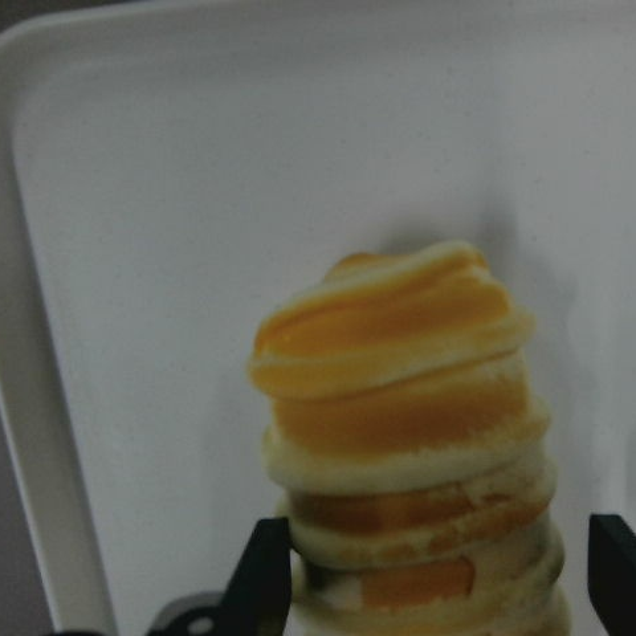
[request] What left-right shift would put the TCP in line with the tray at (174, 159), in metres? Answer in a sentence.
[reply] Measured left/right from the fingertips, the tray at (174, 159) sits 0.066 m left.
[request] vertical offset of the tray at (174, 159) from the tool axis in the tool frame, in metres? Answer in a sentence.
[reply] In the tool frame, the up-or-down offset from the tool line to the tray at (174, 159) is 0.099 m up.
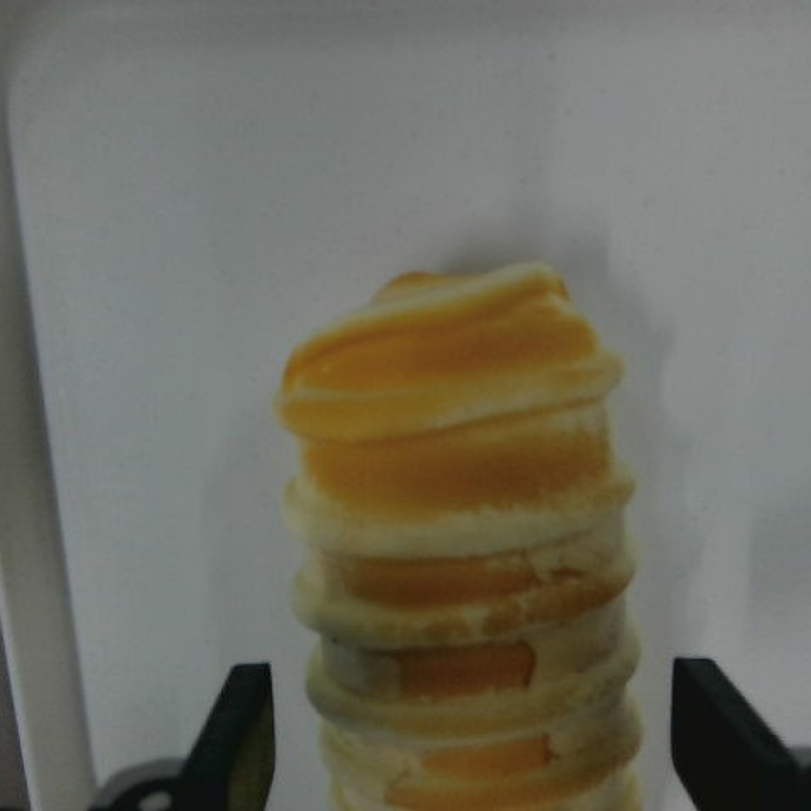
[request] What left-right shift would put the TCP in line with the tray at (176, 185), in metres? Answer in a sentence.
[reply] Measured left/right from the fingertips, the tray at (176, 185) sits 0.061 m left.
[request] vertical offset of the tray at (176, 185) from the tool axis in the tool frame, in metres? Answer in a sentence.
[reply] In the tool frame, the up-or-down offset from the tool line to the tray at (176, 185) is 0.104 m up.
